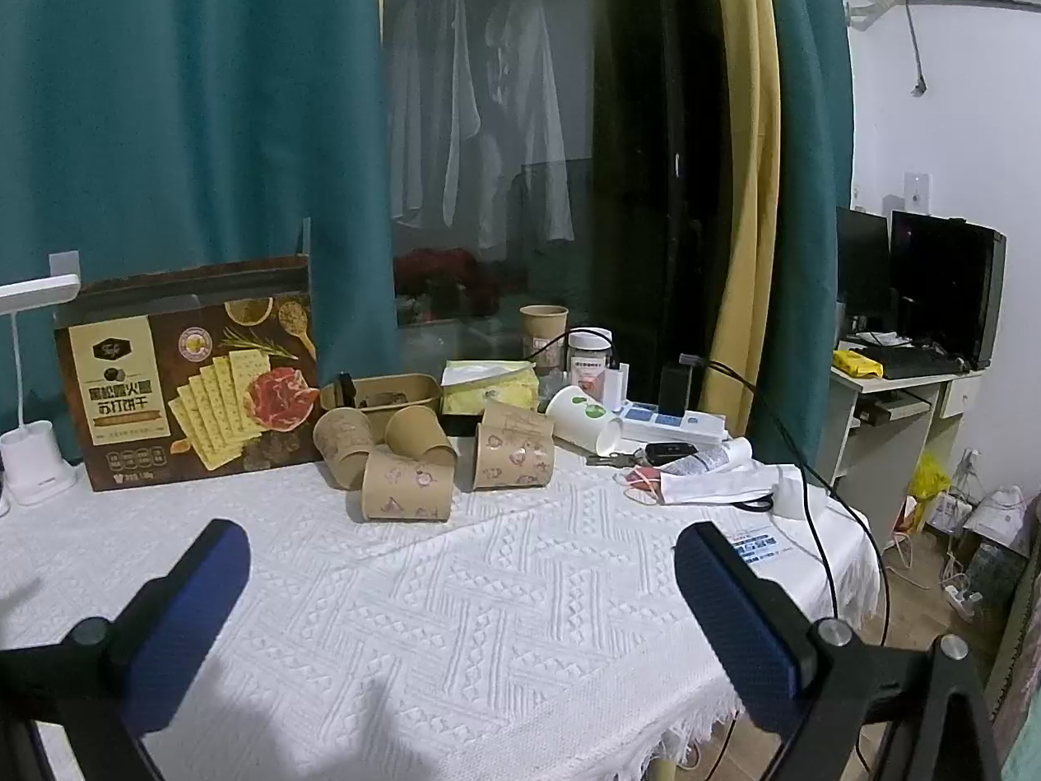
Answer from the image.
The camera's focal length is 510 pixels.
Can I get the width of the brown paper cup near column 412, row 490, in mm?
Just about 60 millimetres.

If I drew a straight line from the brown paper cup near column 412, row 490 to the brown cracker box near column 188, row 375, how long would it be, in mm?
I get 300 millimetres.

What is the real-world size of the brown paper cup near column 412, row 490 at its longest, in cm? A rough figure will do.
That's around 9 centimetres.

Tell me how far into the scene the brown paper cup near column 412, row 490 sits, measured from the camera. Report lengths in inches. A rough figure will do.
Maybe 19 inches.

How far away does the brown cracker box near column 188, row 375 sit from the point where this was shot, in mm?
533 millimetres from the camera.

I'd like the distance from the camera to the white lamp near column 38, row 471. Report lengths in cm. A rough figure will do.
That's 49 centimetres.

